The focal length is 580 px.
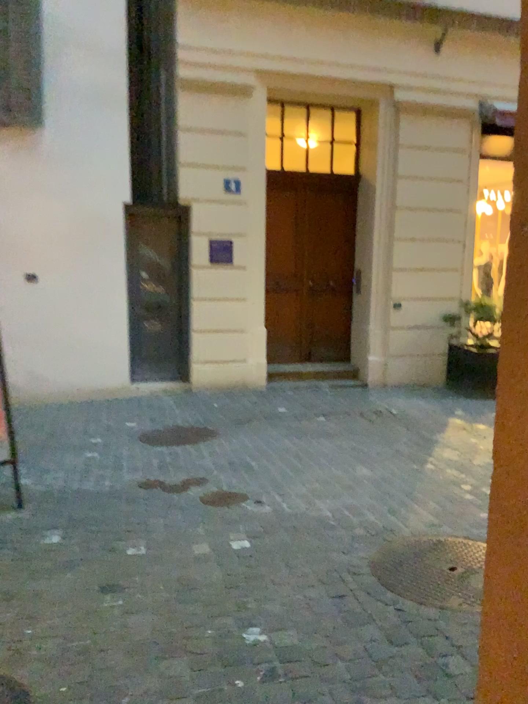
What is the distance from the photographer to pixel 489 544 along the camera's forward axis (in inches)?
38.7

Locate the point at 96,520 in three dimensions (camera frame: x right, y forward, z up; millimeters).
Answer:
(-913, 3193, -961)

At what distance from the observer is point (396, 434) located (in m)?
4.94

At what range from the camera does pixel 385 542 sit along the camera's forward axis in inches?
112

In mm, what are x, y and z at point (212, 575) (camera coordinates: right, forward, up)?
(-223, 2541, -1004)

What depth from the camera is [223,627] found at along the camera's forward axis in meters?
2.14

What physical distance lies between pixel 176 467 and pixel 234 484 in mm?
556

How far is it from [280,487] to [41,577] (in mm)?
1562

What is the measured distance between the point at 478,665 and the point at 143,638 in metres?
1.43

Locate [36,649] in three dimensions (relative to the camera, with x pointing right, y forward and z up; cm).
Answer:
(-79, 203, -106)

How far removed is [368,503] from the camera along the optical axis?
11.0ft

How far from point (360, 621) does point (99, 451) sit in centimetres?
290

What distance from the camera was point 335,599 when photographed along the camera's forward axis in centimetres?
233

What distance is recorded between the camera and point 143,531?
9.93 feet

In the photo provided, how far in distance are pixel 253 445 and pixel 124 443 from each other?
42.2 inches

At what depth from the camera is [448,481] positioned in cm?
371

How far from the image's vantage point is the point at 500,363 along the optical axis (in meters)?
0.94
